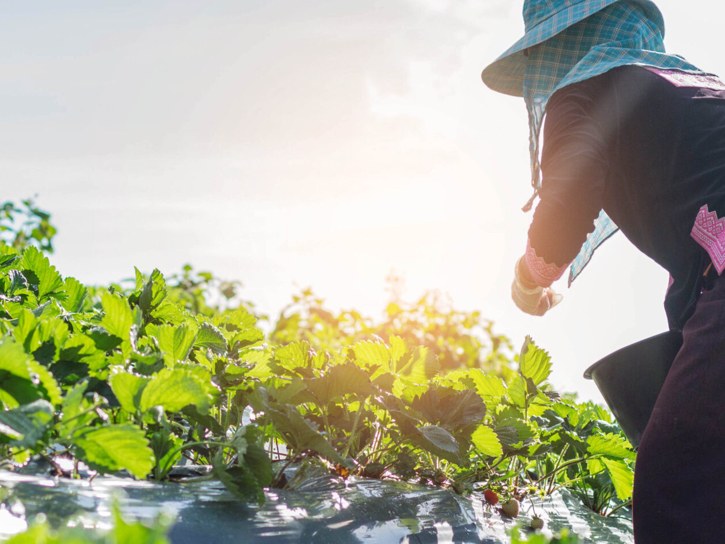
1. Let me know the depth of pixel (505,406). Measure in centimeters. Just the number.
177.3
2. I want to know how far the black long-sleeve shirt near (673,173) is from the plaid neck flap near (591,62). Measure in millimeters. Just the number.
311
